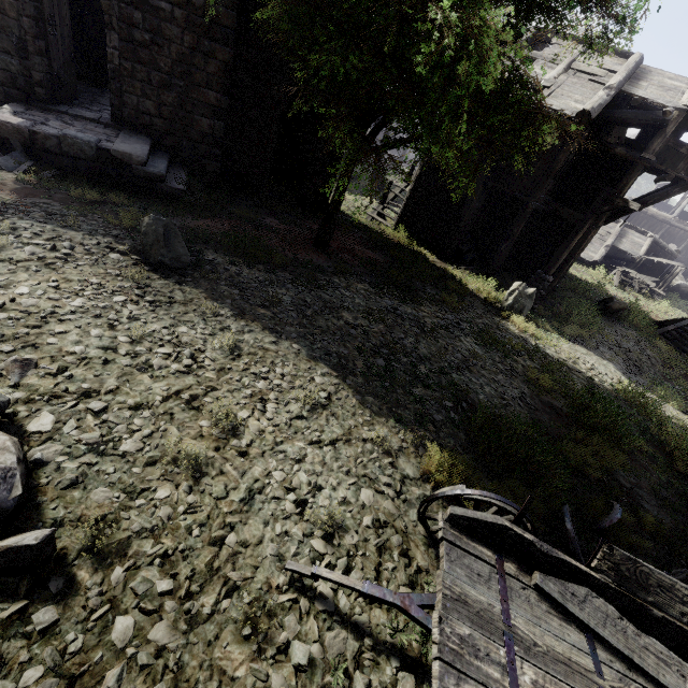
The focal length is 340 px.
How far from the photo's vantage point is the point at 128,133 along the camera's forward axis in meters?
10.8

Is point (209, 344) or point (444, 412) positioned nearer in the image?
point (209, 344)

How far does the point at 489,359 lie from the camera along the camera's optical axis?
30.9 ft

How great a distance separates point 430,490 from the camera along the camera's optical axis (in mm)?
4875

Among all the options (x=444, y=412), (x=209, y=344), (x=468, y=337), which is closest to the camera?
(x=209, y=344)

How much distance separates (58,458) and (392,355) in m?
5.82

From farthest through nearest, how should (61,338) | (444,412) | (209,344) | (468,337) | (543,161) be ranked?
(543,161) > (468,337) > (444,412) > (209,344) > (61,338)

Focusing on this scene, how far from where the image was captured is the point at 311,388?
5672mm

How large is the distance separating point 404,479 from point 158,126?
13.2 metres

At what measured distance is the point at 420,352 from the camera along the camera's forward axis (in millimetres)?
8266

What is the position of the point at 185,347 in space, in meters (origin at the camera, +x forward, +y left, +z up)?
(5.35, 2.47, -0.06)

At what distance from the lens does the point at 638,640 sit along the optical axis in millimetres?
3156

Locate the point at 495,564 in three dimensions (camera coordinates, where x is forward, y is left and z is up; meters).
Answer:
(3.26, -1.43, -2.09)

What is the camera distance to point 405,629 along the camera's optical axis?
3.32 meters

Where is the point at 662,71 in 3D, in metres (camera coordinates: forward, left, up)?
(13.91, -12.89, 11.02)

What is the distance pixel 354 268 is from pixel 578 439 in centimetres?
764

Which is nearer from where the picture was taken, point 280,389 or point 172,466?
point 172,466

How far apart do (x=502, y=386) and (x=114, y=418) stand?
7.94 m

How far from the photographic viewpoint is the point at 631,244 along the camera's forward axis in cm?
2869

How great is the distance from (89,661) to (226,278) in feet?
21.3

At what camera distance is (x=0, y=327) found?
14.6 ft

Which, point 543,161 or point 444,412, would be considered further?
point 543,161

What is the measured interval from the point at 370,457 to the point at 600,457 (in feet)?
18.1
